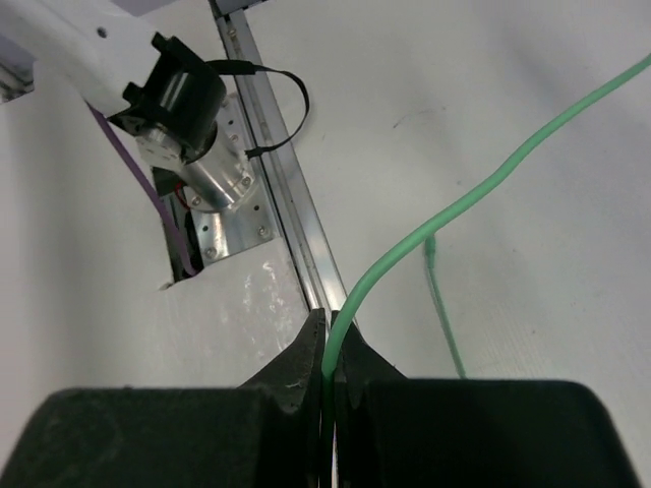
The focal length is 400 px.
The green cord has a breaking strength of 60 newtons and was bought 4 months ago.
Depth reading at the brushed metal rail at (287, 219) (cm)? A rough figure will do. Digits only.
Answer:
43
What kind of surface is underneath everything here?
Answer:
It is a plain whitish surface with a few scuffs and marks on it.
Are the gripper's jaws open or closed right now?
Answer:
The gripper's jaws look closed, with their tips together around the green cord.
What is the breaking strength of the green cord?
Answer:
The green cord has a breaking strength of 60 newtons.
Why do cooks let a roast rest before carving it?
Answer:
Resting lets the juices settle so that less runs out when the meat is cut.
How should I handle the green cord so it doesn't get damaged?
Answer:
Hold it gently and avoid kinking it or pulling it hard.
